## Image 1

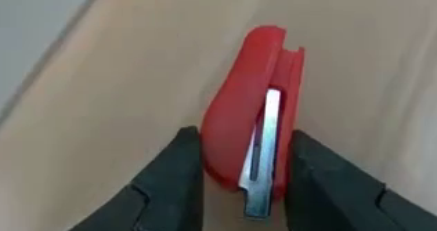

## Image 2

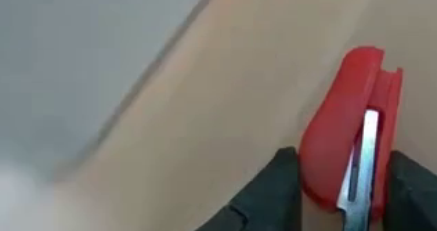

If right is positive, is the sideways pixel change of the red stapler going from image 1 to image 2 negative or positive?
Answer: Positive
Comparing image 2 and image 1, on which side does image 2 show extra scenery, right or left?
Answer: Left
